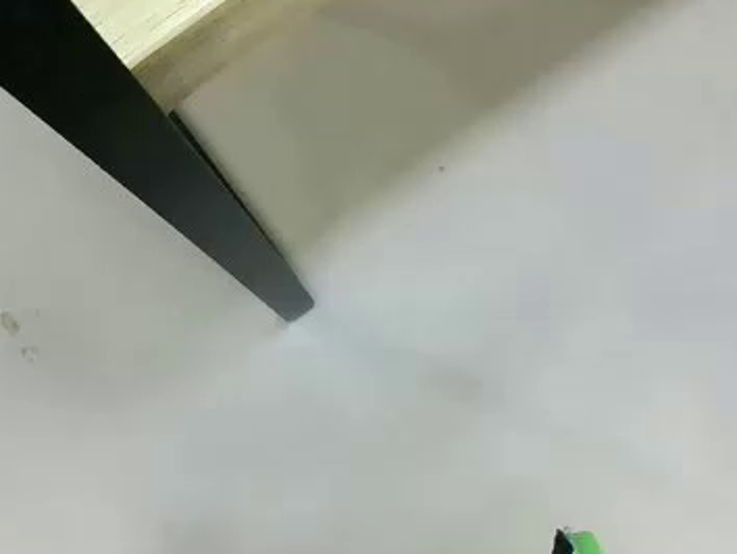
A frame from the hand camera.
In this image, the depth of the point at x=473, y=492 is roughly 0.23m.
Looking through the camera, the point at x=690, y=98 is about 0.25m away.
In this image, the depth of the point at x=581, y=225 is roughly 0.25m.
The estimated depth of the point at x=665, y=275 from the camera is 0.24m.
The depth of the point at x=286, y=132 is 0.26m.
Relative to the camera, the point at x=404, y=515 sits at a depth of 0.23m.
The z-distance from the camera to the point at x=496, y=415 is 0.24m.
Going straight from the point at x=581, y=225 to the point at x=690, y=98 covers 0.07m.
